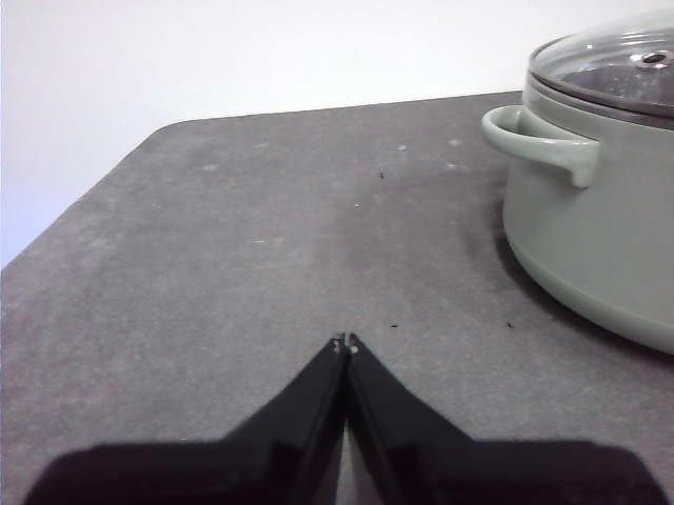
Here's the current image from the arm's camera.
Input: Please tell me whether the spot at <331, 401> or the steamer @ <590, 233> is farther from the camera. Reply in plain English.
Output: The farther one is the steamer @ <590, 233>.
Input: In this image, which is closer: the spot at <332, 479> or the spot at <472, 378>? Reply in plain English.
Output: Going with the spot at <332, 479>.
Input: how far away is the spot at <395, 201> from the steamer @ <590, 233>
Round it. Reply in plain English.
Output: Around 23cm.
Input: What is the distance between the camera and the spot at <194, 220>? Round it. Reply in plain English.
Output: Looks like 47cm.
